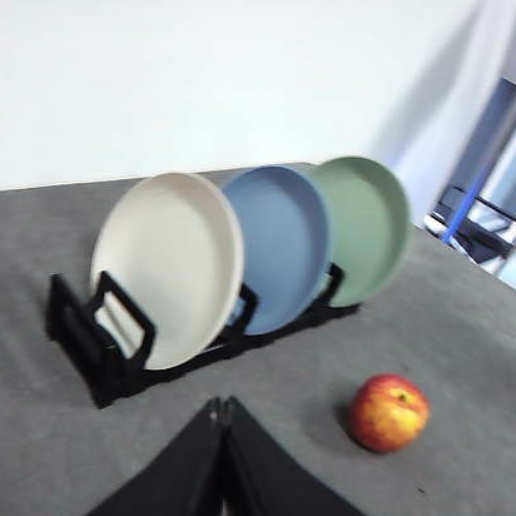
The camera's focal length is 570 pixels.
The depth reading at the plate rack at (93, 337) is 0.527 meters.
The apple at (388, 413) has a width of 0.072 meters.
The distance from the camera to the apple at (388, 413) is 0.554 meters.
